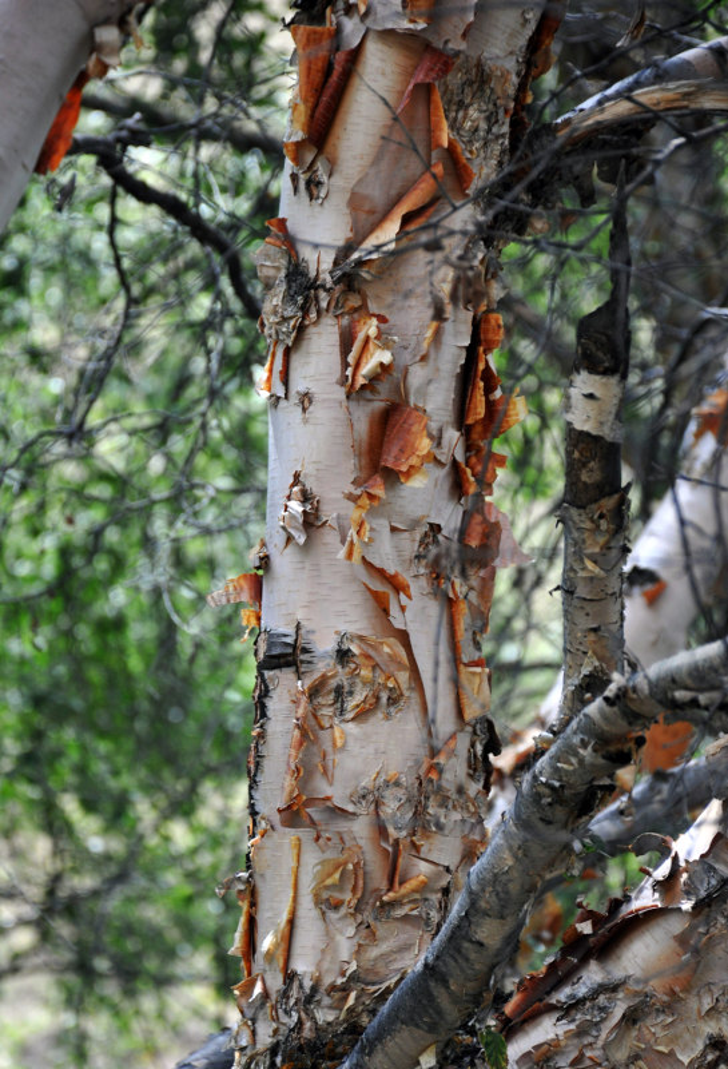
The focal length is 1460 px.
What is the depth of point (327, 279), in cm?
114.6
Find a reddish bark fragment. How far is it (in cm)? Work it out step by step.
Pixel: (310, 71)
Edges: (301, 132), (317, 26)
Size in the image = √((317 - 301)² + (132 - 26)²) = 107 px
Actual size ≈ 8.5 cm
Depth = focal length × actual size / size in the image = 1460 × 8.5 / 107 = 116.0 cm
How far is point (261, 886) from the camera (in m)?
1.13
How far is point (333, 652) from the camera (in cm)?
112.1
